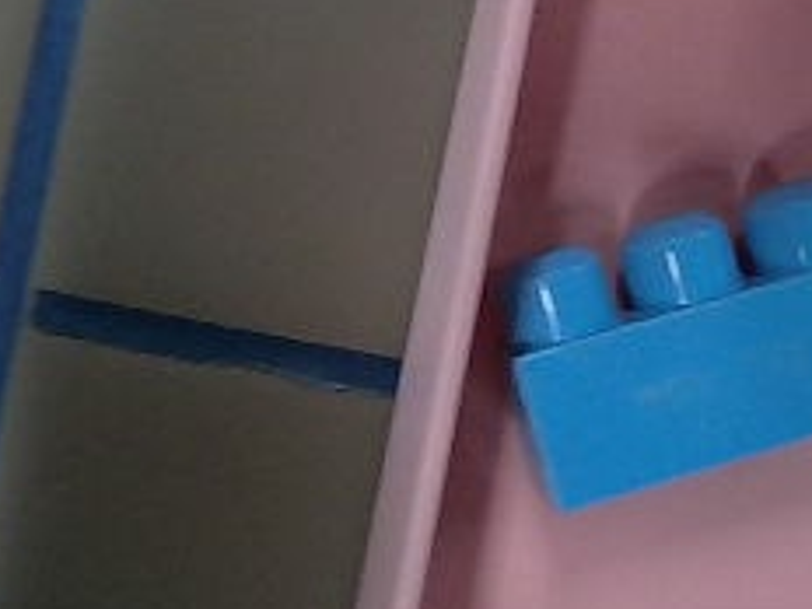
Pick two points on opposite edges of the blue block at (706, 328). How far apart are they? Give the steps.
Physical size ≈ 5.8 cm
Edges: (674, 219), (744, 457)
Size in pixels = √((744 - 674)² + (457 - 219)²) = 248 px
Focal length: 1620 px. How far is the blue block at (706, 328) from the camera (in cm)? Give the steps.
Distance from the camera = focal length × physical size / size in pixels = 1620 × 5.8 / 248 = 37.9 cm
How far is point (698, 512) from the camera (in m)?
0.411
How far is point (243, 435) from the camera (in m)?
0.394
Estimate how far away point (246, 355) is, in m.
0.395
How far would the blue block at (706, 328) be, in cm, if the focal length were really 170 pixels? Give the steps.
Distance from the camera = focal length × physical size / size in pixels = 170 × 5.8 / 248 = 4.0 cm
